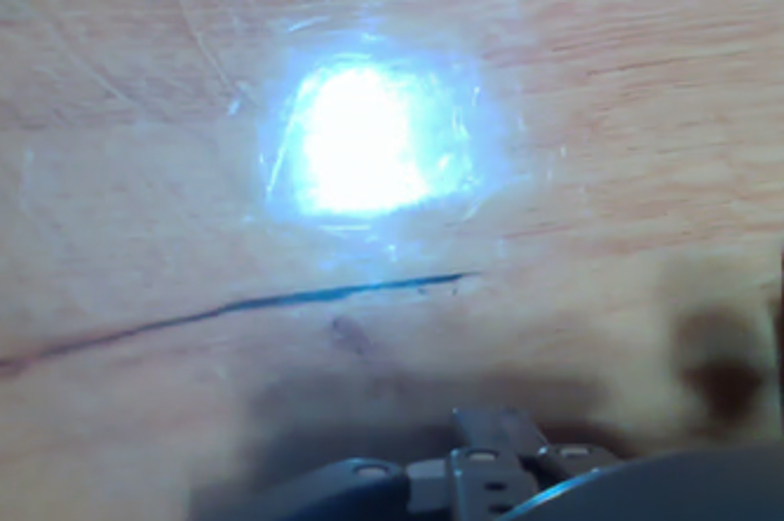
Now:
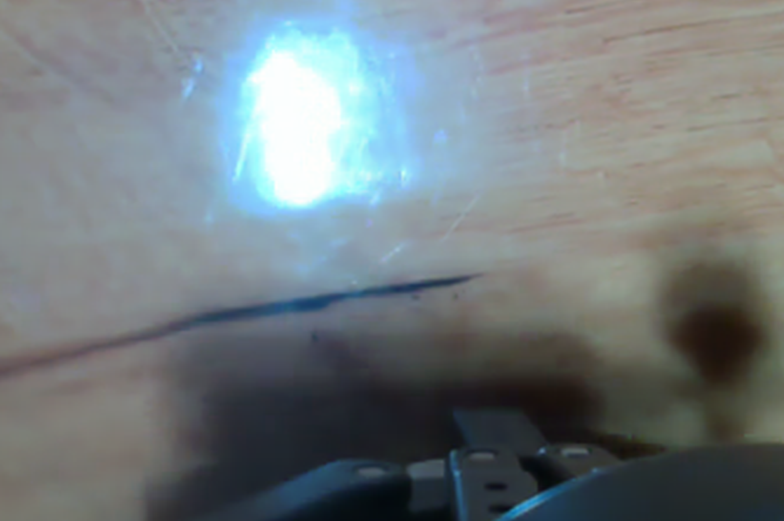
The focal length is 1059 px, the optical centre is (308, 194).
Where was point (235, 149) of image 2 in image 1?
[271, 162]
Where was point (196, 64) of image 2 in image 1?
[239, 90]
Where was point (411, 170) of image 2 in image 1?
[420, 183]
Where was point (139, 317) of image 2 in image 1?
[188, 302]
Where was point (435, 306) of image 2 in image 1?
[438, 298]
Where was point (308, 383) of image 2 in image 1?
[329, 361]
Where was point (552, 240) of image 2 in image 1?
[540, 244]
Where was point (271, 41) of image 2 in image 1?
[303, 71]
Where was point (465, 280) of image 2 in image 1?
[464, 277]
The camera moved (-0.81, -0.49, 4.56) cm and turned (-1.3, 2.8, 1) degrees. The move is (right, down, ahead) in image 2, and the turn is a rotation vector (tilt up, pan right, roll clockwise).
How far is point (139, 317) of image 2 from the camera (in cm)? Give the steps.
In image 1: (188, 302)
Lens distortion: small
Without the rotation = (188, 302) rotated by (1.3, -2.8, -1) degrees = (137, 281)
Disparity in y = 281 - 317 = -36 px
Pixels from centre = 281 - 194 = 87 px
Depth = (focal length * move down - pixels from centre * move ahead) / disparity = (1059 * (-0.49) - 87 * 4.56) / (-36) = (-518.91 - 396.72) / (-36) = -915.63 / (-36) = 25.4 cm
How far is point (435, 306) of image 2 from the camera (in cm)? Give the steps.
In image 1: (438, 298)
Lens distortion: small
Without the rotation = (438, 298) rotated by (1.3, -2.8, -1) degrees = (387, 272)
Disparity in x = 387 - 435 = -48 px
Pixels from centre = 387 - 308 = 79 px
Depth = (focal length * move right - pixels from centre * move ahead) / disparity = (1059 * (-0.81) - 79 * 4.56) / (-48) = (-857.79 - 360.24) / (-48) = -1218.03 / (-48) = 25.4 cm
